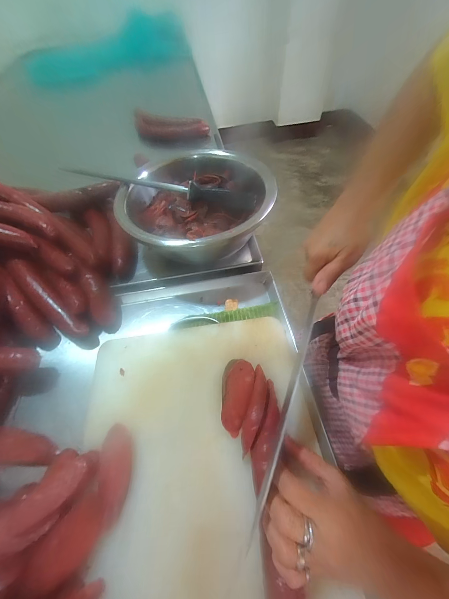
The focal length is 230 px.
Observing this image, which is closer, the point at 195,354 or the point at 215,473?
the point at 215,473

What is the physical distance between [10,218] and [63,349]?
259 mm

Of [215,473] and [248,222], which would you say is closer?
[215,473]

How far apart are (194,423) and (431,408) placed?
0.821 feet

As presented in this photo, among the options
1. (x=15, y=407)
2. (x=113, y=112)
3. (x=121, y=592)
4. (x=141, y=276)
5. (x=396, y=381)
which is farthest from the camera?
(x=113, y=112)

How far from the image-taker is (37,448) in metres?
0.316

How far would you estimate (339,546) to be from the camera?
192mm

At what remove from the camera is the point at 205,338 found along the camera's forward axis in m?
0.363

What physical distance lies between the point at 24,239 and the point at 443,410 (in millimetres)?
572

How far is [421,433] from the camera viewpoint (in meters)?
0.153

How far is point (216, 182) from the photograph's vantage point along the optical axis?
17.84 inches

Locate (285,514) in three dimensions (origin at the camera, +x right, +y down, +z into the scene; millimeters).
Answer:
(51, 181, 197)

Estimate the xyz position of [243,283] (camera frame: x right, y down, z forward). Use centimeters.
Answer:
(3.6, -3.1, 44.9)

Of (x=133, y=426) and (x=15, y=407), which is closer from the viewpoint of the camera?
(x=133, y=426)

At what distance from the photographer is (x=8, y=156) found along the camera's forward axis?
804mm

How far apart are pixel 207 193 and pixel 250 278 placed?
171 mm

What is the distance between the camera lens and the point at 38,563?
21.9 centimetres

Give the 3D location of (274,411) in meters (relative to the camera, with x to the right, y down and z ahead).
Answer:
(0.059, 0.133, 0.277)

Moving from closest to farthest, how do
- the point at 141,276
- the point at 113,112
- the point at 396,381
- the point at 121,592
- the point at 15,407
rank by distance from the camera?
the point at 396,381, the point at 121,592, the point at 15,407, the point at 141,276, the point at 113,112

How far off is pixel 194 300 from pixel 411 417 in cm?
34.2

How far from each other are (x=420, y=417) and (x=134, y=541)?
304mm

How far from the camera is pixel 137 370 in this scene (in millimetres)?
341

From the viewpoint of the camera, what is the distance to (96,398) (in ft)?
1.096
